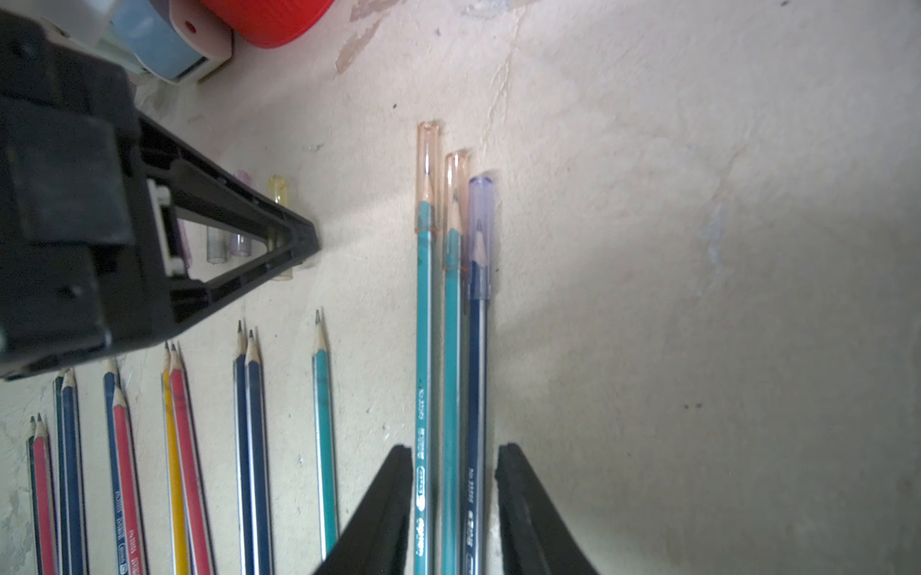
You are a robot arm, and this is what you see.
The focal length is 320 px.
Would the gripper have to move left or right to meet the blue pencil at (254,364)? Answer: From what I can see, left.
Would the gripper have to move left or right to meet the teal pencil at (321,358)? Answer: From what I can see, left.
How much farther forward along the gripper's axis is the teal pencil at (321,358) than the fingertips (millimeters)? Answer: 62 mm more.
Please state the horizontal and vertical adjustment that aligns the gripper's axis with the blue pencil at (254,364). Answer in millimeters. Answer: Shift 107 mm to the left and 23 mm down.
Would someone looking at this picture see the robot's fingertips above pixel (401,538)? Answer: Yes.
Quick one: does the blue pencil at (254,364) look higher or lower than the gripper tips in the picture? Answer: The blue pencil at (254,364) is higher in the picture.
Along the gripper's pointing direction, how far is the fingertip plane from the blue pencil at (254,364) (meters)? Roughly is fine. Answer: That'd be 0.07 m.
